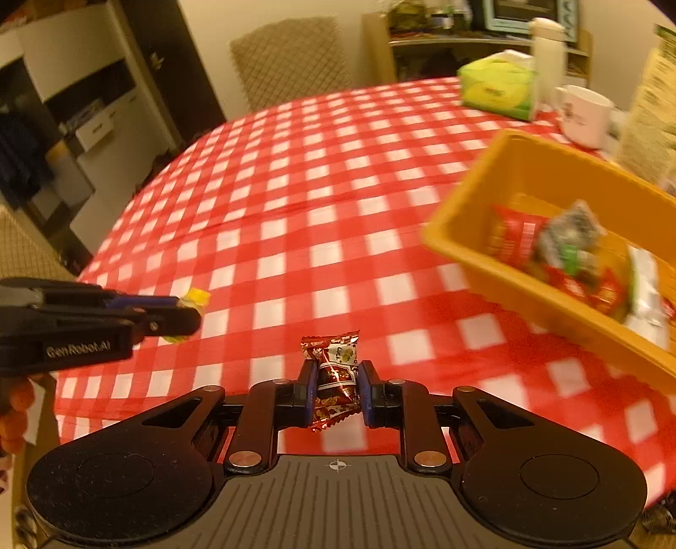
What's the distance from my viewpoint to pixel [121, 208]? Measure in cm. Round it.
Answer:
206
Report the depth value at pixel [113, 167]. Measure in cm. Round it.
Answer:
193
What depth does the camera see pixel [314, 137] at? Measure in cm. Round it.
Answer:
48
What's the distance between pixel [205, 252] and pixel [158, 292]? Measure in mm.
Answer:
75
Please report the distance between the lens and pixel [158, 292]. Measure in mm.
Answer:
331
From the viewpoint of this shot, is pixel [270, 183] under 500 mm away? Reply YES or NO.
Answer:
YES
